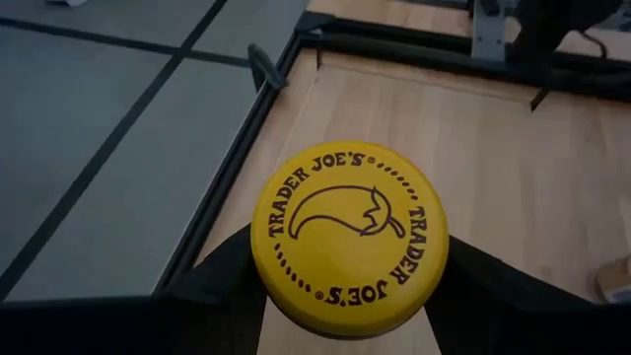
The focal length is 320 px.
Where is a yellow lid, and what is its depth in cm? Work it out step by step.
Location: (351, 238)
Opposite edges: (251, 239), (448, 239)
Apparent span = 448 - 251 = 197 px
Actual span ~ 4.6 cm
Distance = focal length * actual span / apparent span = 320 * 4.6 / 197 = 7.5 cm
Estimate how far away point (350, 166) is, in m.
0.082
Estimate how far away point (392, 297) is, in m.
0.068
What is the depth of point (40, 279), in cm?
113.7
